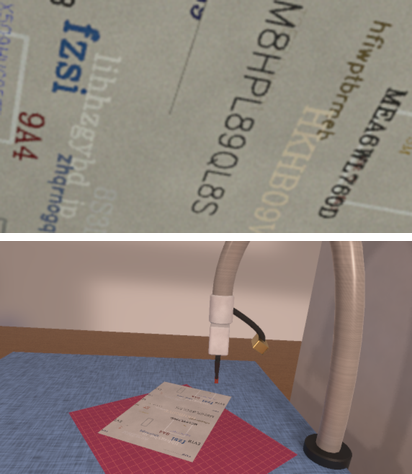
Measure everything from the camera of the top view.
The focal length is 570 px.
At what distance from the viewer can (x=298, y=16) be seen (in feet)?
0.626

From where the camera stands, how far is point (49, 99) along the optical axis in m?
0.201

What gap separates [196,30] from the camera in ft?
0.623

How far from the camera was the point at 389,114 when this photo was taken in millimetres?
219
